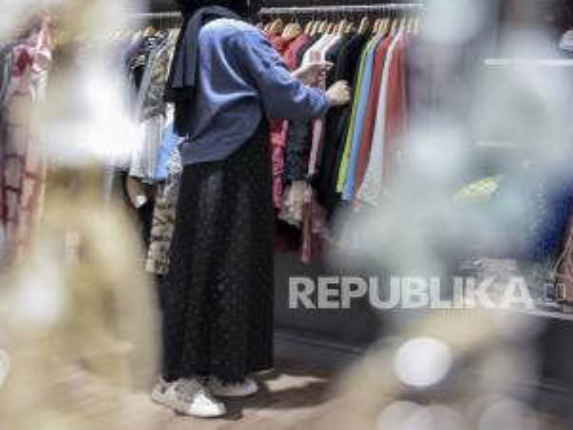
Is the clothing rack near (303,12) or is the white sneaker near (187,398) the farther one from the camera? The clothing rack
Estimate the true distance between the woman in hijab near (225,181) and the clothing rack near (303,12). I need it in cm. 106.4 cm
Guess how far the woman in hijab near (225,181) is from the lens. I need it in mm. 3223 mm
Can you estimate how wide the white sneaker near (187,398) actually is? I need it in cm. 11.1 cm
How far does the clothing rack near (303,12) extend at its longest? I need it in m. 1.134 m
